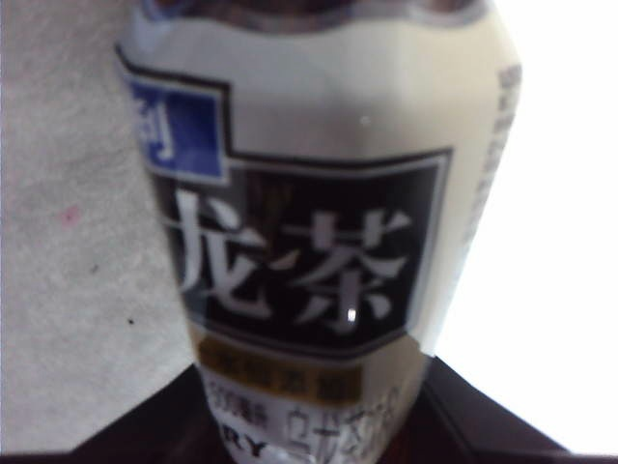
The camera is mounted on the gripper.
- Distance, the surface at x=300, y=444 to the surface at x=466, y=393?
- around 0.037 meters
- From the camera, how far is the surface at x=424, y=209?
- around 0.134 meters
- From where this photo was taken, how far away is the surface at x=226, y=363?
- around 0.064 meters
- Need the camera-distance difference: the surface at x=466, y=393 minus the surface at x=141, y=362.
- around -0.229 meters
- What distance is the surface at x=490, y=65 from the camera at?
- around 0.178 meters
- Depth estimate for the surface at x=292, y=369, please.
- around 0.057 meters
